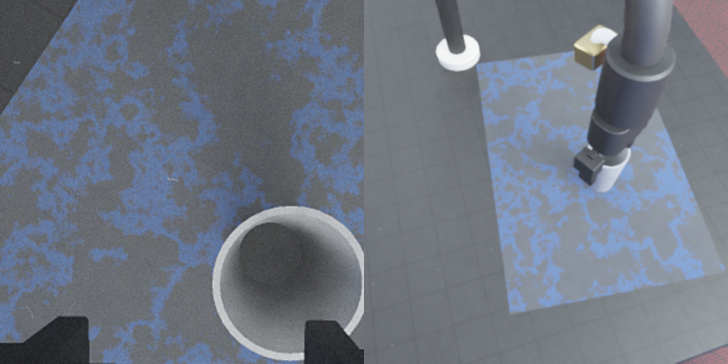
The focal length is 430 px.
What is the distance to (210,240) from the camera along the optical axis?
0.921ft

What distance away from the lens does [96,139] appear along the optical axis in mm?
291

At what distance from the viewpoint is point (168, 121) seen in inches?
11.27

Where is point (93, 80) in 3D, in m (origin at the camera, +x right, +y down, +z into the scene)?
(-0.055, -0.064, 0.293)

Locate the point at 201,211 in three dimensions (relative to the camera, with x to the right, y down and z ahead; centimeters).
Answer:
(1.3, 2.0, 28.2)

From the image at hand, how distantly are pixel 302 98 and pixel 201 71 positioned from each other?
0.066 m

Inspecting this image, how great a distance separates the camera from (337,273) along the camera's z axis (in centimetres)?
20.2

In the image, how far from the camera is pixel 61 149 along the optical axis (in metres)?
0.294

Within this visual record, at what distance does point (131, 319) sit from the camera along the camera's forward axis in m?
0.285

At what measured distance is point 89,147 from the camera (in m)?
0.292

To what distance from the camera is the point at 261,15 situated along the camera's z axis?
0.924 feet

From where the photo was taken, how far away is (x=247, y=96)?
0.281m

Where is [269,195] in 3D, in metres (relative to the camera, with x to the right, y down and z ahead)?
(0.056, 0.009, 0.277)
